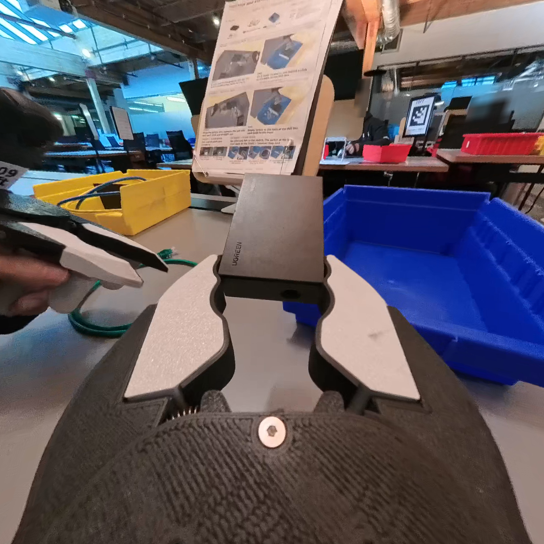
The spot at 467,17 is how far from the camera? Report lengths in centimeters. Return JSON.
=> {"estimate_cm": 482.3}
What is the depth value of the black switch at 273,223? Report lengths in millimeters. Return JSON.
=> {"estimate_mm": 129}
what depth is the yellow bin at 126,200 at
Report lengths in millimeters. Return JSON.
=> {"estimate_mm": 461}
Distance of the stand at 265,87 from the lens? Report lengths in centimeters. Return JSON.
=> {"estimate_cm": 51.9}
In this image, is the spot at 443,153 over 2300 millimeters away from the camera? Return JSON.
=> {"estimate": false}
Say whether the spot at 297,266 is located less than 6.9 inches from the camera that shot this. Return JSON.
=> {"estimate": true}
